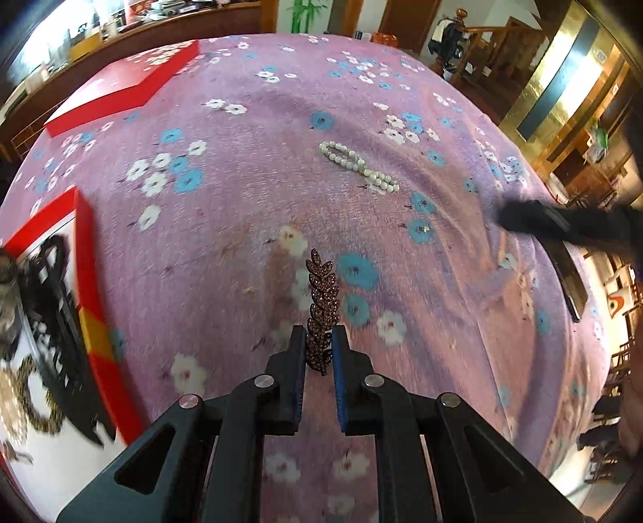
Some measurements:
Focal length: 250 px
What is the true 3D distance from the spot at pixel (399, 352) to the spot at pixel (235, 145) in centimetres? About 20.3 centimeters
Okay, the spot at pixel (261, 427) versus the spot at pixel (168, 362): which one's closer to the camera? The spot at pixel (261, 427)
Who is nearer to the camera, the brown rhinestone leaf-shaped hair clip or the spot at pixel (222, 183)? The brown rhinestone leaf-shaped hair clip
